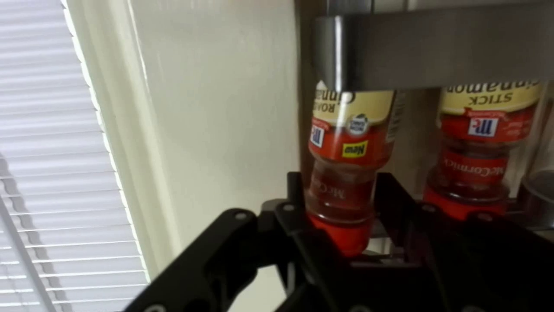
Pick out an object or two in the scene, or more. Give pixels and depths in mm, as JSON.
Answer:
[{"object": "bottle", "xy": [345, 162], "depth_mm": 152}, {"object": "lip", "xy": [432, 47], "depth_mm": 105}]

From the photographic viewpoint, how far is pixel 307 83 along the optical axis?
17.7 centimetres

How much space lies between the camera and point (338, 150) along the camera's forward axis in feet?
0.495

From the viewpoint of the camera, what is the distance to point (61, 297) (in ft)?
1.278

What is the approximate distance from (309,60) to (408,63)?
75 millimetres

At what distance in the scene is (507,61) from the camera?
10.6 centimetres

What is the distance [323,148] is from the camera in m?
0.155

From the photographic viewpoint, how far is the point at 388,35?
4.05 inches

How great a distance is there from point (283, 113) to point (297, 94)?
13 mm

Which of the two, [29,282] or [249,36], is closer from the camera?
[249,36]

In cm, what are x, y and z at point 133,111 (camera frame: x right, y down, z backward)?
(-14.6, -4.6, -31.8)

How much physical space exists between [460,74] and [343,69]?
40 mm

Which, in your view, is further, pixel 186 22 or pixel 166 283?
pixel 186 22

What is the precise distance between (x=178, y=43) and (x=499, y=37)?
0.138m

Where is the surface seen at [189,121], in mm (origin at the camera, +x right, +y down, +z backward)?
(-51, -21, -181)

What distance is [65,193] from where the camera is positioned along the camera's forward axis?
32.9cm

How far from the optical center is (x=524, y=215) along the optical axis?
165 mm

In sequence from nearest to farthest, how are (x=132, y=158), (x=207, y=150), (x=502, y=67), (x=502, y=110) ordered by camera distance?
(x=502, y=67)
(x=502, y=110)
(x=207, y=150)
(x=132, y=158)
